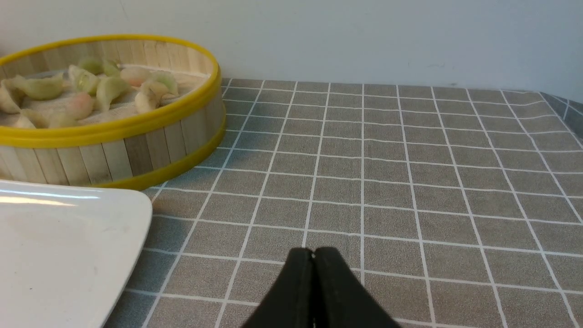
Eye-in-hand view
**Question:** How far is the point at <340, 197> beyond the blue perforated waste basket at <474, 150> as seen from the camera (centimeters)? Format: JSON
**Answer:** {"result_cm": null}

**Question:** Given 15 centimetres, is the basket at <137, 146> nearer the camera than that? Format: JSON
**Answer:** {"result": false}

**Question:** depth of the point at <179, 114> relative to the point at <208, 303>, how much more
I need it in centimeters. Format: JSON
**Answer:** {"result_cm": 9}

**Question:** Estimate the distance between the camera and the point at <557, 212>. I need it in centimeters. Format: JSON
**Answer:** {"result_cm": 36}

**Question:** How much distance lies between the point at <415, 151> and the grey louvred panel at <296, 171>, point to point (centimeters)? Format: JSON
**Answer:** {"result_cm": null}

